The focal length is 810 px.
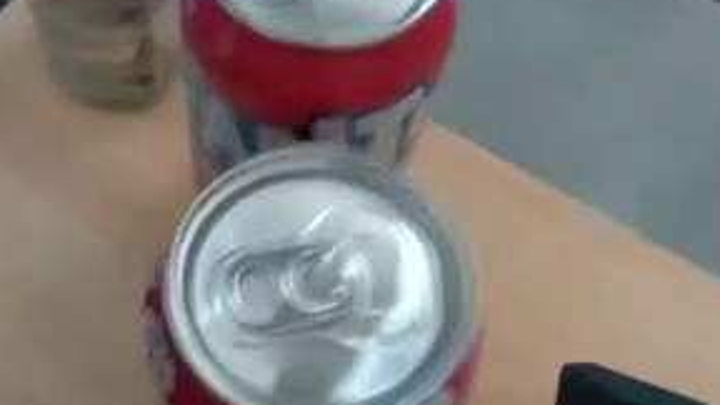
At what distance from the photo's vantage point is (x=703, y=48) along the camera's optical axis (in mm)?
1722

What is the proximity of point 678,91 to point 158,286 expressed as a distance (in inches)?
64.80

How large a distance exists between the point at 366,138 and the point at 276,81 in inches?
1.06

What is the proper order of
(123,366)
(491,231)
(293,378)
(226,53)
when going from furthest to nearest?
(491,231) > (123,366) > (226,53) > (293,378)

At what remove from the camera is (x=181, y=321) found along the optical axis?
0.141m

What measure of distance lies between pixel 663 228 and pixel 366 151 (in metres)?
1.408

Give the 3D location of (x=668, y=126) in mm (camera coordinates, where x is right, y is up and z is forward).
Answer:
(551, 135, 1617)

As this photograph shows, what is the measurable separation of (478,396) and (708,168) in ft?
4.725

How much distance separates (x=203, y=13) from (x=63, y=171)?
0.126 m

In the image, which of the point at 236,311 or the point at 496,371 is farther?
the point at 496,371

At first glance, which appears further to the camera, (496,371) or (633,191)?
(633,191)

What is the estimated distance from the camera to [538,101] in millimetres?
1601

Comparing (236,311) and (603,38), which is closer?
(236,311)

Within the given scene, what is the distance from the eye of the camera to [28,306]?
0.836 feet

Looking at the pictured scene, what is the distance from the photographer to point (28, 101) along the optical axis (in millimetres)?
293

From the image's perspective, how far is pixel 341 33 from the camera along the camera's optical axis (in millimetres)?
171

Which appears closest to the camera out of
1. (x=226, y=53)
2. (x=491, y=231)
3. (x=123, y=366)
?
(x=226, y=53)

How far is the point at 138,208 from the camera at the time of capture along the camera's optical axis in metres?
0.278

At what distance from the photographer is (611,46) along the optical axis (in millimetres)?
1690

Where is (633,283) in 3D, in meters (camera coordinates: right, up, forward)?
(0.090, -0.028, 0.293)

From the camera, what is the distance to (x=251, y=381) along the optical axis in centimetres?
13.7

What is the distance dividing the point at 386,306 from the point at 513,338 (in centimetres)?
13.9

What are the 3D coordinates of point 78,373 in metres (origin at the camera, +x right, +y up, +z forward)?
(-0.089, -0.055, 0.247)
